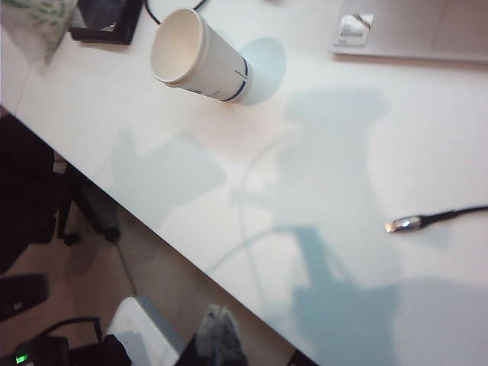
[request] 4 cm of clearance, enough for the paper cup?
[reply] nope
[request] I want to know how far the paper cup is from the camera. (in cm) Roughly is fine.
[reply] 36
